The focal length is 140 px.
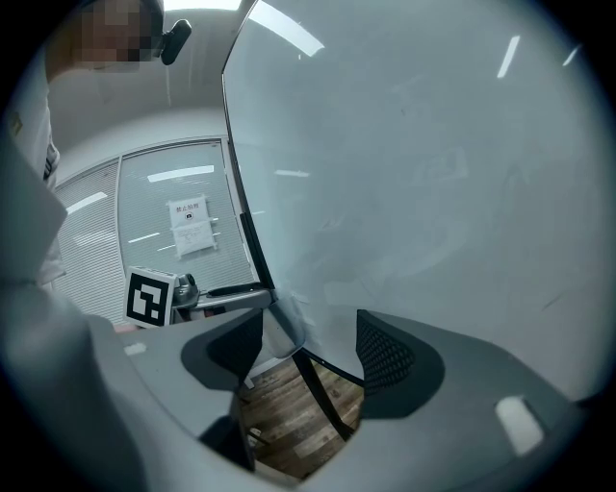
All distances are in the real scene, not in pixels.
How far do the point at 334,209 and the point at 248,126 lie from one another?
9.19 inches

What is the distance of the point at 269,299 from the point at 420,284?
0.172 metres

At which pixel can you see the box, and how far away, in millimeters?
[280,332], 199 millimeters

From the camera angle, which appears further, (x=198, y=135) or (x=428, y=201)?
(x=198, y=135)

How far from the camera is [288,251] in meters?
0.206

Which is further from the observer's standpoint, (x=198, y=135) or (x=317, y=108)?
(x=198, y=135)

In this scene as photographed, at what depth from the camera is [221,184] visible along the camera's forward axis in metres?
1.175

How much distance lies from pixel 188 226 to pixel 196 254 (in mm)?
239

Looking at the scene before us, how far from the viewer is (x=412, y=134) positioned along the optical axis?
0.064 metres

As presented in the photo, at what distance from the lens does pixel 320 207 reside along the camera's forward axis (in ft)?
0.457

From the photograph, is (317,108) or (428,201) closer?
(428,201)

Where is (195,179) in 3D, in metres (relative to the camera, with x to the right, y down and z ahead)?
(-1.013, -0.579, 1.049)

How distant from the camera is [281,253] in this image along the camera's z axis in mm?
222

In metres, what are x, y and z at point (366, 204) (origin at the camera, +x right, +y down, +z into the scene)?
(0.043, -0.030, 0.104)

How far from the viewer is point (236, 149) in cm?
27.0

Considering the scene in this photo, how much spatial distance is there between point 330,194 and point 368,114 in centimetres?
7.0

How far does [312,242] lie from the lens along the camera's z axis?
162 millimetres

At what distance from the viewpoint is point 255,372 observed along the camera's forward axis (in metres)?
1.045
